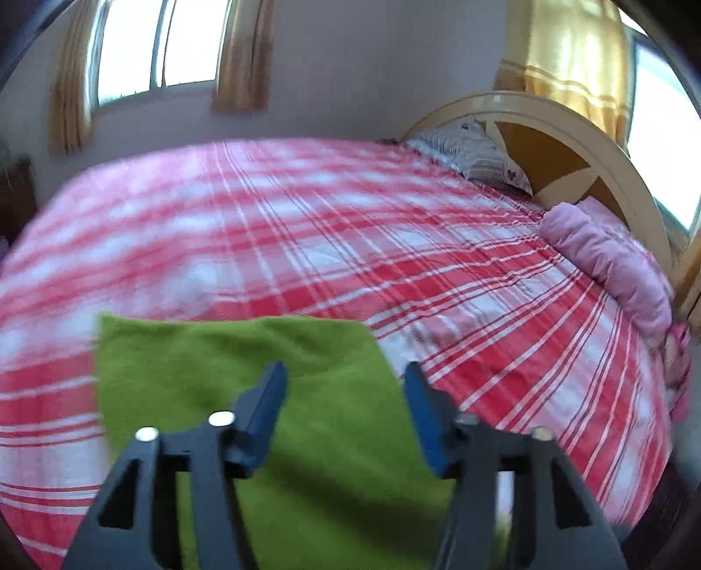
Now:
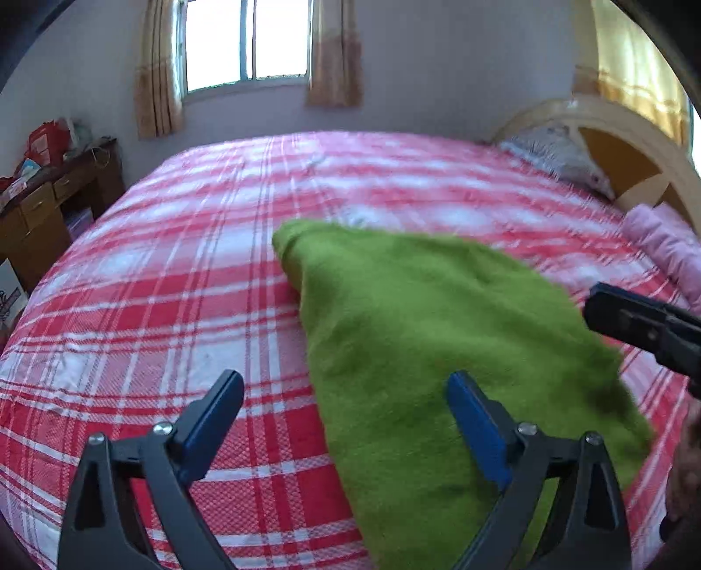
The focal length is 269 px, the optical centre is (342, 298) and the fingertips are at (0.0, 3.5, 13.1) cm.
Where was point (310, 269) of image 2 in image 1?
[101, 394]
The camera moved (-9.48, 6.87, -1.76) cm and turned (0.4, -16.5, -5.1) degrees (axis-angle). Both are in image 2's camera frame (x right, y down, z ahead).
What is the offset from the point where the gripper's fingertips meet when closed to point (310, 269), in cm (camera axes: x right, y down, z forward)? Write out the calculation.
Same point in image 1: (101, 394)
Lens distortion: too large to triangulate
Depth by eye ≈ 17.7 cm
Right of the camera = (x - centre x) × depth / focal length = (310 - 342) × 17.7 / 269 = -2.1 cm
Down from the camera = (y - centre y) × depth / focal length = (269 - 298) × 17.7 / 269 = -1.9 cm
From the fingertips = (right, down, depth) - fingertips = (-2.1, -1.9, 17.7) - (0.0, 3.5, 13.1) = (-2.1, -5.4, 4.6) cm
Between the fingers? no
